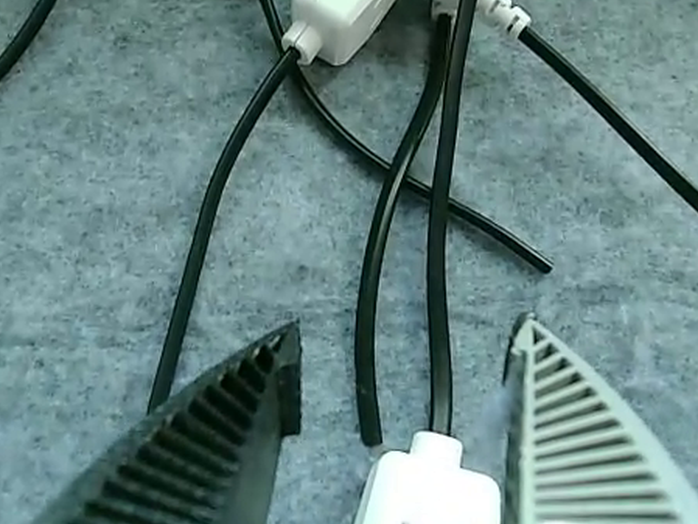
Prompt: Find which of the spot at (241, 406) and the spot at (575, 260) lies farther from the camera. Use a full sentence.
Response: In this photo, of the spot at (241, 406) and the spot at (575, 260), the more distant one is the spot at (575, 260).

Prompt: distance the spot at (575, 260) and the spot at (170, 136)
Use a full sentence.
Response: The spot at (170, 136) lies at a distance from the spot at (575, 260) of about 121 millimeters.

Prompt: Depth reading at the spot at (687, 258)? Use a full sentence.
Response: In camera coordinates, the spot at (687, 258) has a depth of 200 millimeters.

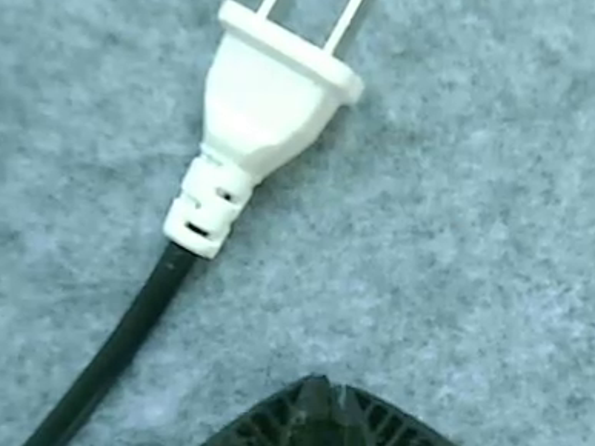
Prompt: distance the loose white two-prong plug @ (272, 86) and the spot at (252, 69)
Use a full sentence.
Response: The spot at (252, 69) lies at a distance from the loose white two-prong plug @ (272, 86) of about 4 millimeters.

Prompt: Depth reading at the spot at (252, 69)? Use a full sentence.
Response: In camera coordinates, the spot at (252, 69) has a depth of 114 millimeters.

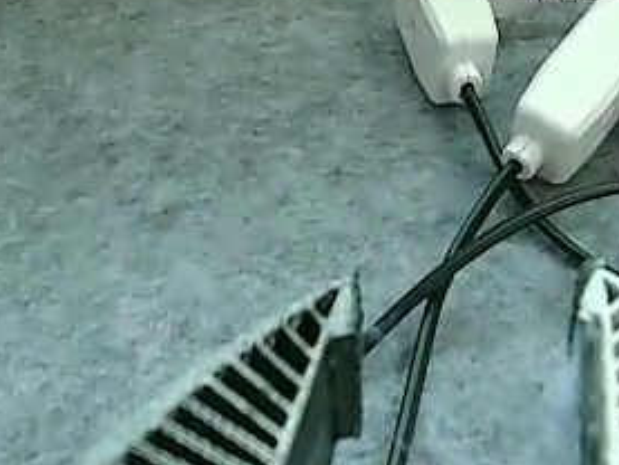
Prompt: distance the spot at (376, 32) and the spot at (398, 253)
Use a full sentence.
Response: The spot at (398, 253) lies at a distance from the spot at (376, 32) of about 112 millimeters.

Prompt: Depth reading at the spot at (54, 414)? Use a full sentence.
Response: In camera coordinates, the spot at (54, 414) has a depth of 259 millimeters.

